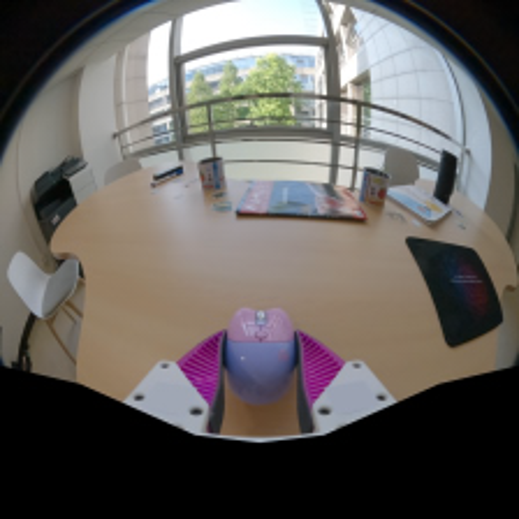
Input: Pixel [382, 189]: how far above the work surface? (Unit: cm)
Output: 4.9 centimeters
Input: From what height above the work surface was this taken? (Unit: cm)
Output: 20.5 centimeters
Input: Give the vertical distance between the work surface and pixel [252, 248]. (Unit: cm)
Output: 0.0 centimeters
